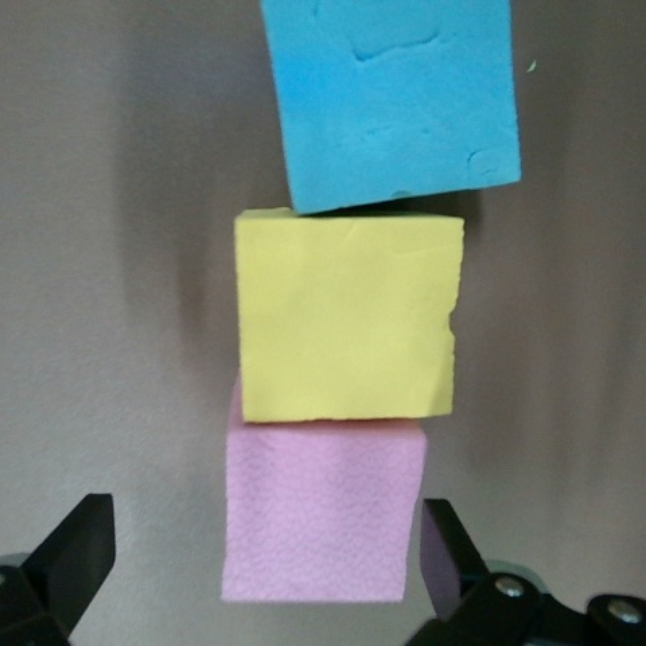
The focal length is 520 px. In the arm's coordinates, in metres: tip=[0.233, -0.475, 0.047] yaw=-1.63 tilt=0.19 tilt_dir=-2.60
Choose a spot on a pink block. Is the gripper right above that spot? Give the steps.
Pink block: at (323, 512)
Where the gripper would land: (269, 525)
Error right in the image: about 0.017 m
Error up in the image: about 0.006 m
Image right, in the arm's axes = (cos(yaw), sin(yaw)) = (cos(-1.63), sin(-1.63)) = (-0.059, -0.998)
Image up, in the arm's axes = (-sin(yaw), cos(yaw)) = (0.998, -0.059)
Move = error right * image right + error up * image up = 0.017 * (-0.059, -0.998) + 0.006 * (0.998, -0.059) = (0.005, -0.017) m
New position = tip + move = (0.233, -0.475) + (0.005, -0.017) = (0.238, -0.492) m
Length of the move = sqrt(0.005^2 + (-0.017)^2) = 0.018 m
Lined up (within 0.02 m)? 0.018 < 0.02, so yes
